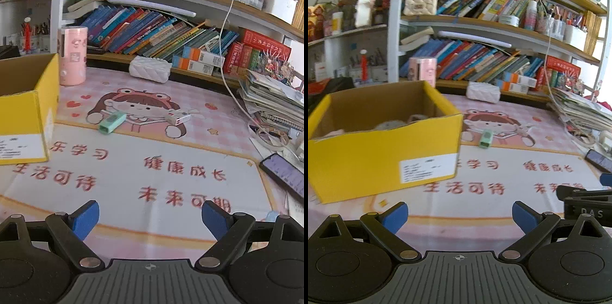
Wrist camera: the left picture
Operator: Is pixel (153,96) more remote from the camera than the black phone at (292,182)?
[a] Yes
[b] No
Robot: a
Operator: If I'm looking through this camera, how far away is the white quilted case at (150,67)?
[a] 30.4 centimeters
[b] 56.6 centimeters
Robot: b
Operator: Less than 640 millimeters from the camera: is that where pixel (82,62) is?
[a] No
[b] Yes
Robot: b
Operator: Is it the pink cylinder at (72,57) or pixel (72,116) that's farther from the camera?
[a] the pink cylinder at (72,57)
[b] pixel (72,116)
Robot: a
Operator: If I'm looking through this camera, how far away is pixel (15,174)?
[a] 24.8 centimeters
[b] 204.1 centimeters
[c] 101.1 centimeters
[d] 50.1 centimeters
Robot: a
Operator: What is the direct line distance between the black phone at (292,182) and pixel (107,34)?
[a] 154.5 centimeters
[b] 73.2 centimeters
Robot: b
